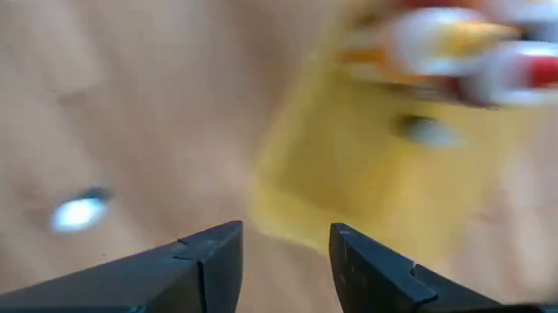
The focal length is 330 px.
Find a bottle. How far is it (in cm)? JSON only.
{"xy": [429, 44], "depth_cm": 14.0}
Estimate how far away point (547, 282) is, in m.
0.313
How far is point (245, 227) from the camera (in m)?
0.265
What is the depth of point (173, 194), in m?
0.251
